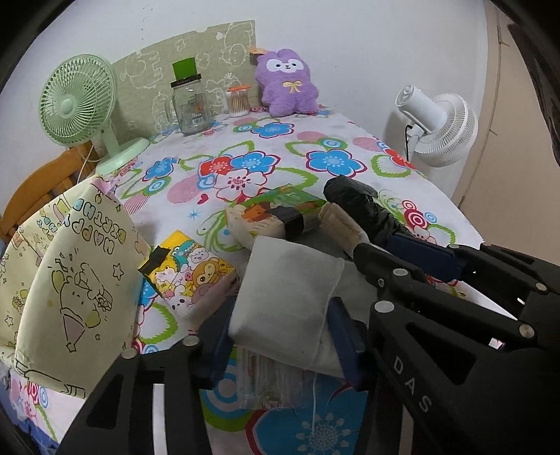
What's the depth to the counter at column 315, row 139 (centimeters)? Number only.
32.5
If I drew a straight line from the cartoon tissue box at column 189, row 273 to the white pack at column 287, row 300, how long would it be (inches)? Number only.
3.1
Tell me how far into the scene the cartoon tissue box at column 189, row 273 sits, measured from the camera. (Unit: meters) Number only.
0.141
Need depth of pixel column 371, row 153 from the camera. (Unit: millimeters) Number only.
287
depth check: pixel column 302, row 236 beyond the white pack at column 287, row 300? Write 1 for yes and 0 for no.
1
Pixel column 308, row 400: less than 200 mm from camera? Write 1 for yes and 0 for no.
1
